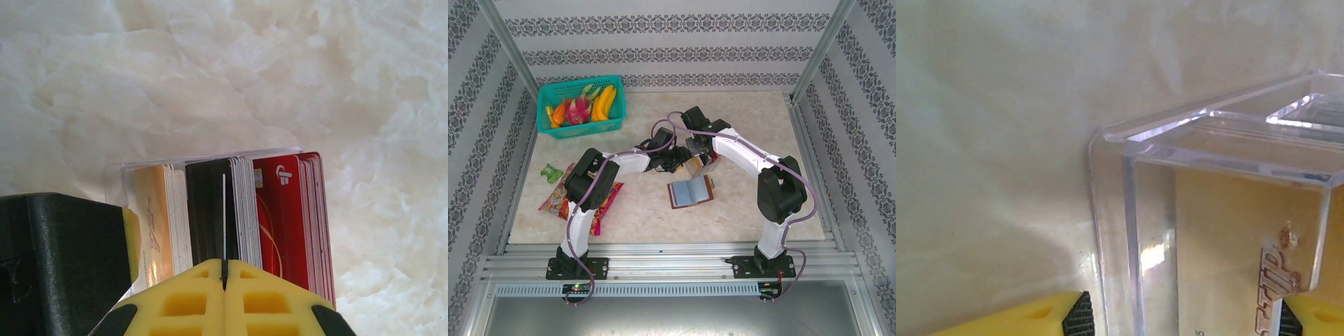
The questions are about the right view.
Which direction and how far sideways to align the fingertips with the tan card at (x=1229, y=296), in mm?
12 mm to the right
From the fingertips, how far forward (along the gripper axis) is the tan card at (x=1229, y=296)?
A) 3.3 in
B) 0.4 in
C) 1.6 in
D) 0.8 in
B
